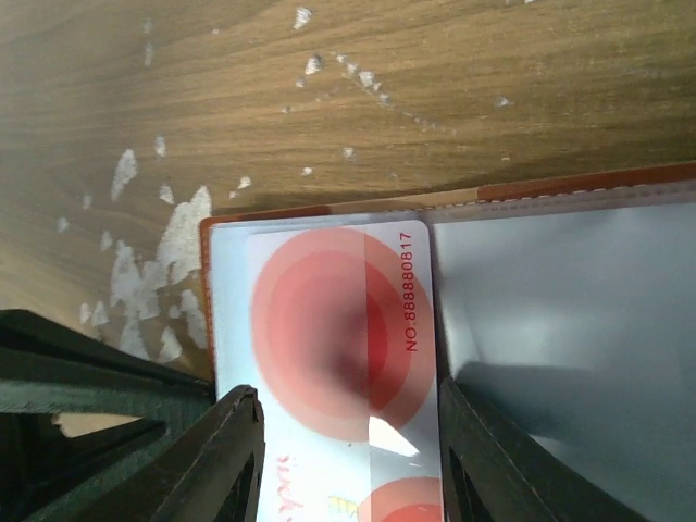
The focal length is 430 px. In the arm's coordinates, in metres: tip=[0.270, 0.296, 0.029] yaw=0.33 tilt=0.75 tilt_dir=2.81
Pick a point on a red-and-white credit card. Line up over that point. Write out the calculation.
Red-and-white credit card: at (337, 326)
Where the gripper would land: (371, 399)
Offset right in the picture ≈ -0.009 m
Offset up in the picture ≈ 0.017 m
Picture right, in the arm's axes = (cos(yaw), sin(yaw)) = (cos(0.33), sin(0.33)) = (0.946, 0.324)
Picture up, in the arm's axes = (-sin(yaw), cos(yaw)) = (-0.324, 0.946)
Move = offset right × picture right + offset up × picture up = -0.009 × (0.946, 0.324) + 0.017 × (-0.324, 0.946) = (-0.014, 0.013) m
New position = tip + move = (0.270, 0.296) + (-0.014, 0.013) = (0.256, 0.309) m
Distance to move = √((-0.014)² + 0.013²) = 0.019 m
Lined up already (within 0.02 m)? 0.019 < 0.02, so yes
